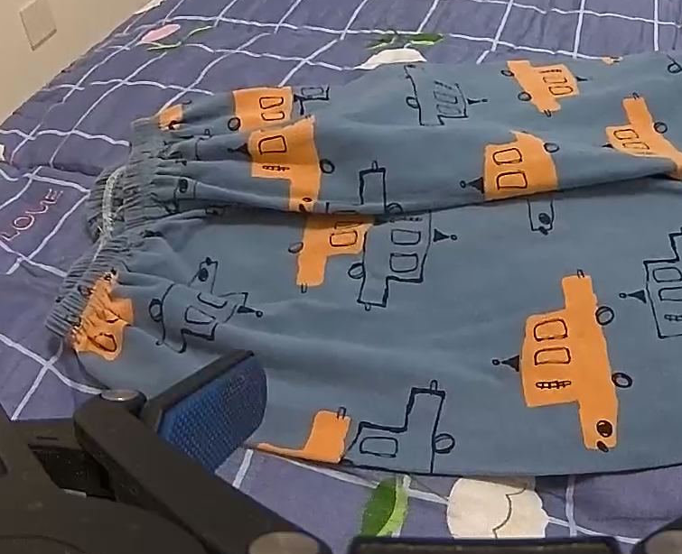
farther object (pixel (104, 170) | pixel (54, 304)): pixel (104, 170)
estimated depth of pixel (563, 107) (mm): 434
pixel (484, 496) depth (mm): 264
